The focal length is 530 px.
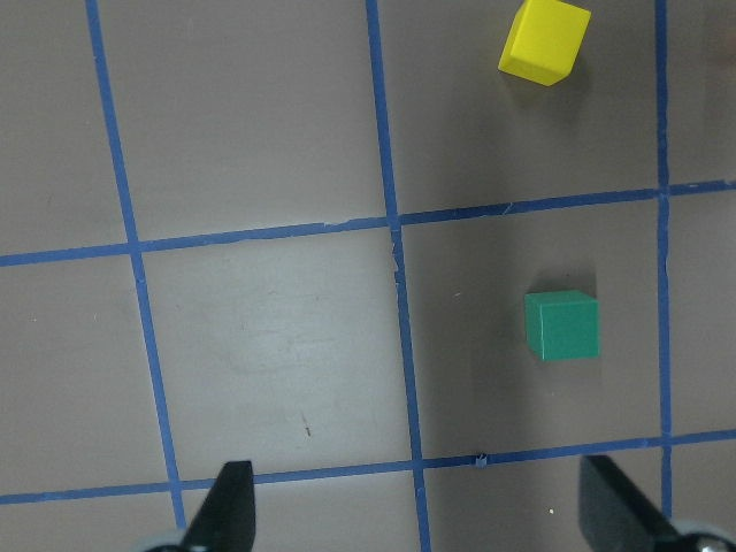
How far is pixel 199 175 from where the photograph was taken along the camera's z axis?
479 millimetres

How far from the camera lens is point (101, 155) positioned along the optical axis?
0.477 m

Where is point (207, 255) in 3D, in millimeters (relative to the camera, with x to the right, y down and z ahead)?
(-150, -21, 491)

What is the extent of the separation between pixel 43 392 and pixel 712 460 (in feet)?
2.142

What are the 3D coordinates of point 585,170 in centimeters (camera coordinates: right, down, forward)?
(19.1, -9.6, 47.5)

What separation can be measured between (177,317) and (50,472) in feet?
0.685

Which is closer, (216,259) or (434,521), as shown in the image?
(216,259)

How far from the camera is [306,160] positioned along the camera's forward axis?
1.563ft

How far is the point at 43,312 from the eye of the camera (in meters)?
0.501

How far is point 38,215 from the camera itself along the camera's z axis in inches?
19.15

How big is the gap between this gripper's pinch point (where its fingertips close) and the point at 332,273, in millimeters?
341

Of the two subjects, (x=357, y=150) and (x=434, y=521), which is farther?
(x=434, y=521)

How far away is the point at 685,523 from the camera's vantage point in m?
0.528

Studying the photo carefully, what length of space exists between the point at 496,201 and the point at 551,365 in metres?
0.163

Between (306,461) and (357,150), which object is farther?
(306,461)

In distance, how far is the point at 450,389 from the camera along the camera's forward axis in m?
0.509

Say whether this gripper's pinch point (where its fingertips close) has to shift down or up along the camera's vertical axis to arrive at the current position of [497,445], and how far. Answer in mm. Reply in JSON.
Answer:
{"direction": "down", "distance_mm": 105}

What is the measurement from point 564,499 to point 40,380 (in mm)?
522

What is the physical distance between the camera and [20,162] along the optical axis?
47.9 cm

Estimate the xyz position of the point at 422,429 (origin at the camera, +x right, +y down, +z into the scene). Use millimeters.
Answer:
(50, 146, 516)

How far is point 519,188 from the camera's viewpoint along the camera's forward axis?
0.478 metres

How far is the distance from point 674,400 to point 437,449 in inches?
9.07

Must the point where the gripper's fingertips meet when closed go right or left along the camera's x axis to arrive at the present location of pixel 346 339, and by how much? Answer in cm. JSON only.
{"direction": "left", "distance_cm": 3.5}

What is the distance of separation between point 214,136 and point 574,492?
1.577ft

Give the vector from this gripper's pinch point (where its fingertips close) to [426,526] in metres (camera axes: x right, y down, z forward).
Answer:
(0.042, 0.190, 0.372)
